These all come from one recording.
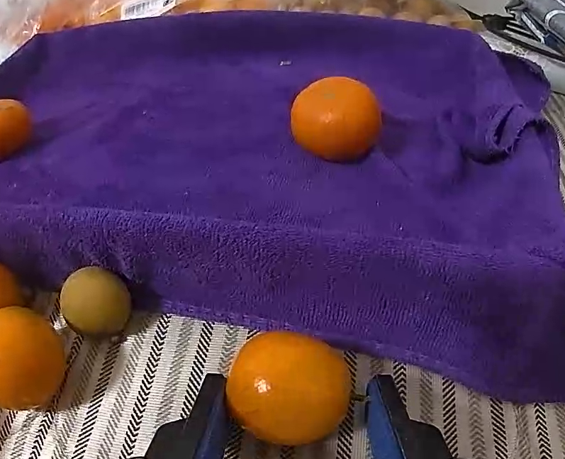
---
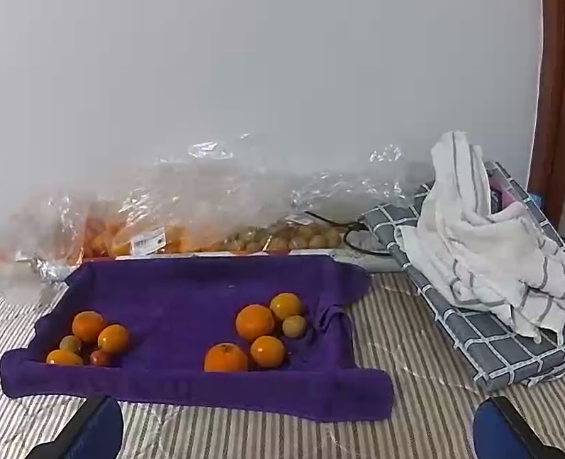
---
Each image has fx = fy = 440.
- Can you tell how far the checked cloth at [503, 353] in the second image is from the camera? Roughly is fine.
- roughly 0.37 m
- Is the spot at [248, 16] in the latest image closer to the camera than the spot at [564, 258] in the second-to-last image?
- no
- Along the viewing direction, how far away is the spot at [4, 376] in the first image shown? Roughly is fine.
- roughly 0.11 m
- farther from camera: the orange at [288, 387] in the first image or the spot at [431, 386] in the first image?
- the spot at [431, 386] in the first image
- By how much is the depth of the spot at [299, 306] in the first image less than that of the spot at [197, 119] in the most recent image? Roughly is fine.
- 0.51 m
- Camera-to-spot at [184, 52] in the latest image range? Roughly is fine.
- roughly 0.59 m
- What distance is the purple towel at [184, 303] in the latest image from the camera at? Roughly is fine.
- roughly 0.52 m
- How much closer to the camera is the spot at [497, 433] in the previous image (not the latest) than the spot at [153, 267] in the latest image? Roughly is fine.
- 0.45 m
